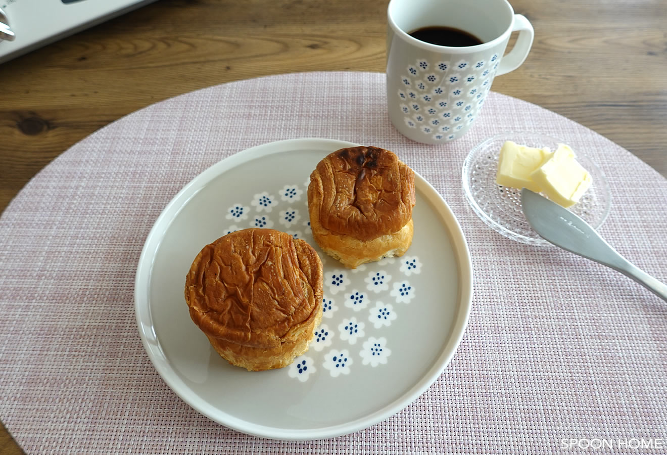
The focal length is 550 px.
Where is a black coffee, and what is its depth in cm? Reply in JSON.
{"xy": [445, 37], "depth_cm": 38.6}
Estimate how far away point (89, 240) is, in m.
0.364
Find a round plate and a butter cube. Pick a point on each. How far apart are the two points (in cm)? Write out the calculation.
Round plate: at (356, 320), depth ≈ 32.0 cm
Butter cube: at (562, 177), depth ≈ 35.5 cm
Gap in the image plane ≈ 16.0 cm
Depth gap = 35.5 - 32.0 = 3.5 cm
Total distance = sqrt(gap in the image plane^2 + depth gap^2) = sqrt(16.0^2 + 3.5^2) = 16.4 cm
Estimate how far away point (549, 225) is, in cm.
34.9
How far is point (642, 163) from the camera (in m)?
0.397
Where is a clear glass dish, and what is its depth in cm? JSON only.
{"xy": [510, 198], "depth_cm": 37.3}
